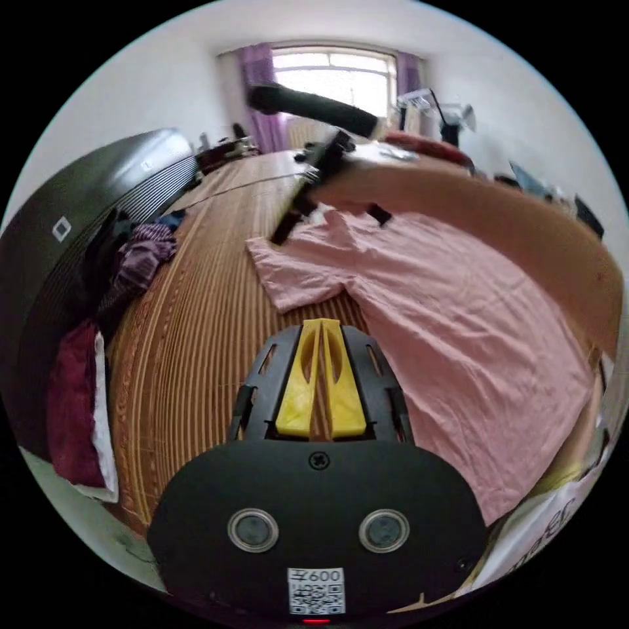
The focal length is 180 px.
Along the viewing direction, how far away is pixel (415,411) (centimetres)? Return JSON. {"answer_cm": 27.0}
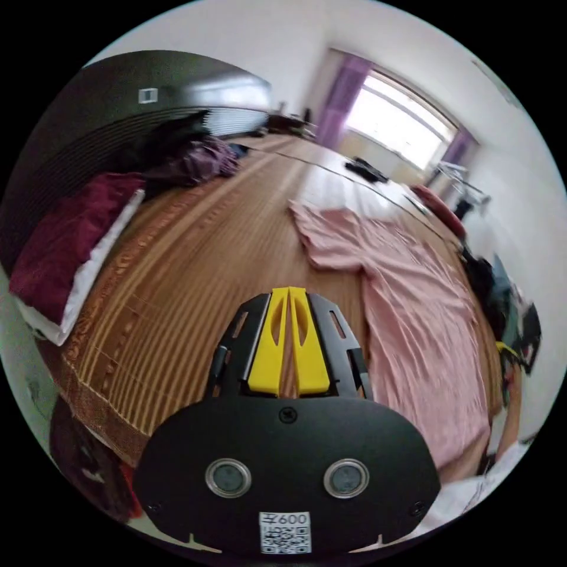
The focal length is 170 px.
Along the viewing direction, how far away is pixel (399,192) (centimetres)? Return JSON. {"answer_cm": 151.8}
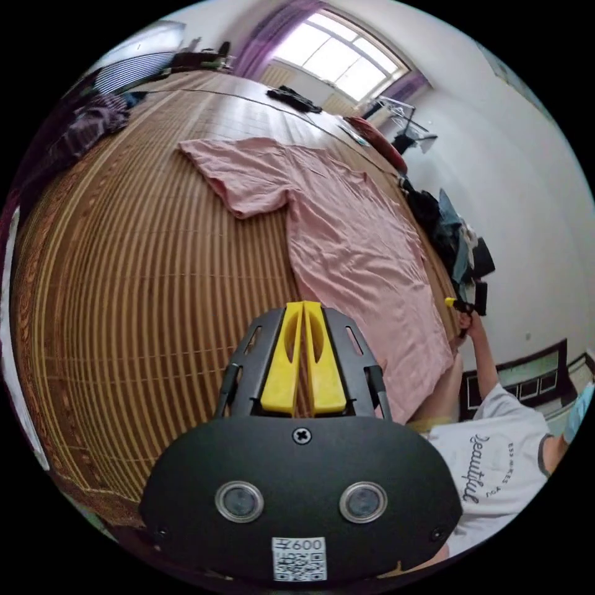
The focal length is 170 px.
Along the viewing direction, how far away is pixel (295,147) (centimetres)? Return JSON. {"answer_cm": 46.1}
